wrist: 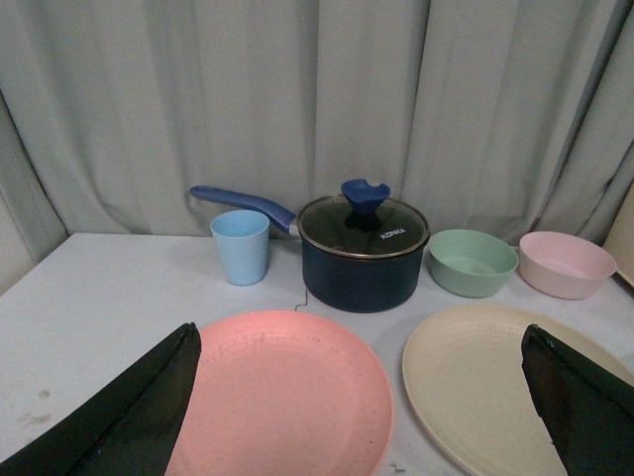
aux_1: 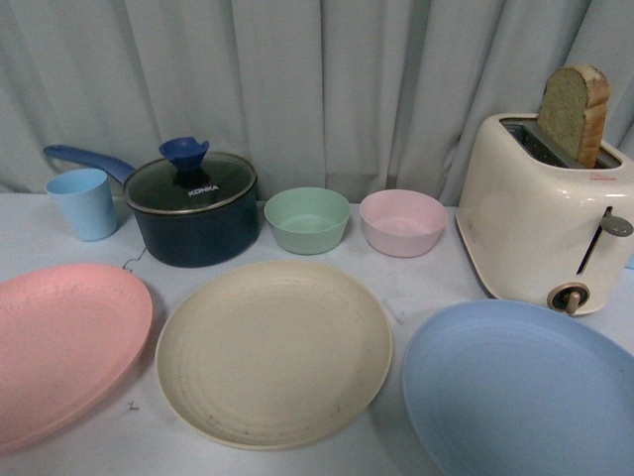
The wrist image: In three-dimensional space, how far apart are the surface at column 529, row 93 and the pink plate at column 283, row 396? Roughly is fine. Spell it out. forty-seven centimetres
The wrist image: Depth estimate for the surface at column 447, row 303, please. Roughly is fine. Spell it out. fifty-two centimetres
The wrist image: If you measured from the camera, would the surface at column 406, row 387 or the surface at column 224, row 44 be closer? the surface at column 406, row 387
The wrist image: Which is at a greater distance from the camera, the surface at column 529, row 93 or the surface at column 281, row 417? the surface at column 529, row 93
